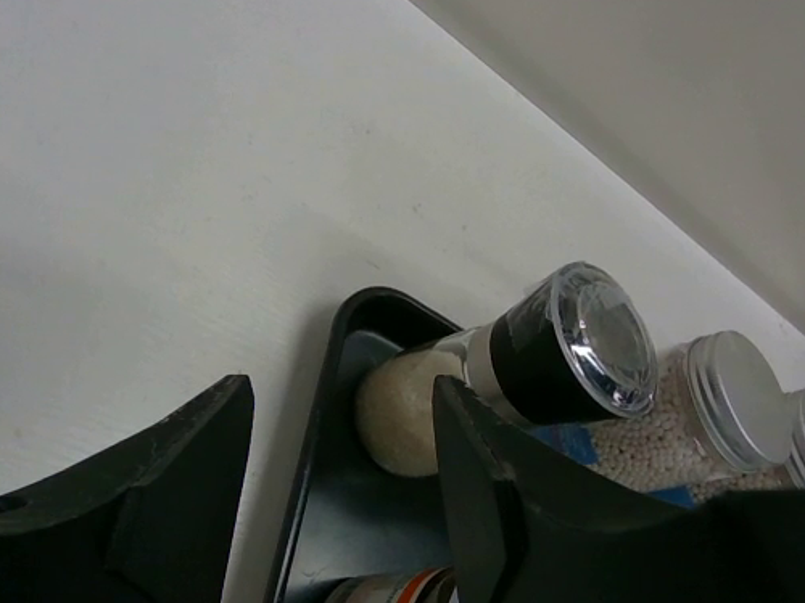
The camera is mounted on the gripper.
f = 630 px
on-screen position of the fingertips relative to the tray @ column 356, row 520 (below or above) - Above
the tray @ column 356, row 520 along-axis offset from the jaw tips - 3.3 cm
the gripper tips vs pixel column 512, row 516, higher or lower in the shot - Higher
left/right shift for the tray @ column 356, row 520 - Right: 0.3 cm
